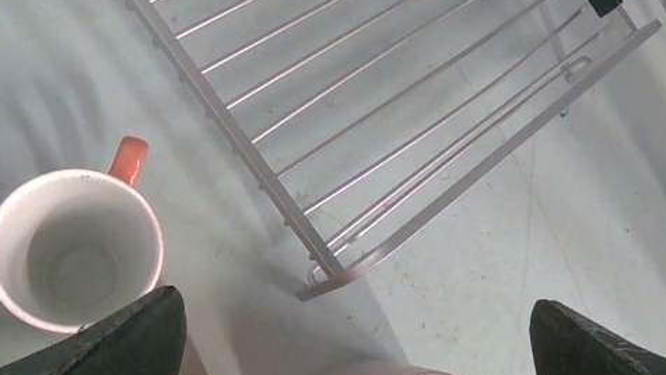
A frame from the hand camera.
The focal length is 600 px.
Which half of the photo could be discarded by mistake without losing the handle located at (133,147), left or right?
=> right
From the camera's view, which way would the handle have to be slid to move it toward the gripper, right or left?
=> right
